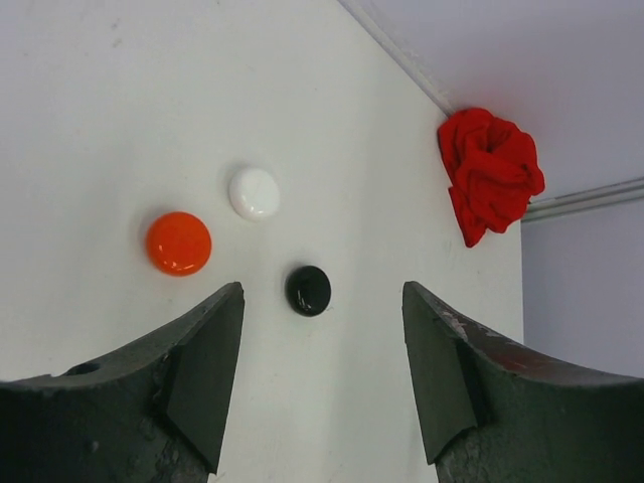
<question>What depth would a depth sensor at the camera report for the small round orange-red disc at column 179, row 243? Measure in centimetres. Tell me briefly.</question>
<answer>About 28.8 centimetres.</answer>
<question>farther from camera: the white tabletop at column 102, row 121 than the crumpled red cloth at column 490, row 174? Return a boolean.</question>
<answer>false</answer>
<question>How far is the spot at column 24, row 142 from me, looking through this camera? Measure in centimetres. Tell me briefly.</question>
<answer>Looks like 24.8 centimetres.</answer>
<question>How far is it from the white tabletop at column 102, row 121 over to the small round orange-red disc at column 179, row 243? Measure in centimetres. Tell me briefly.</question>
<answer>Somewhere around 10.4 centimetres.</answer>
<question>What's the range from the camera to the spot at column 370, row 226? Measure in centimetres. Tell me briefly.</question>
<answer>47.4 centimetres from the camera.</answer>
<question>Give me the range from the camera to the spot at column 305, row 254. Measure in centimetres. Tell me briefly.</question>
<answer>Depth: 39.5 centimetres.</answer>
<question>What depth does the camera see the spot at column 452, row 387 at? Measure in centimetres. Tell me briefly.</question>
<answer>Roughly 9.0 centimetres from the viewpoint.</answer>
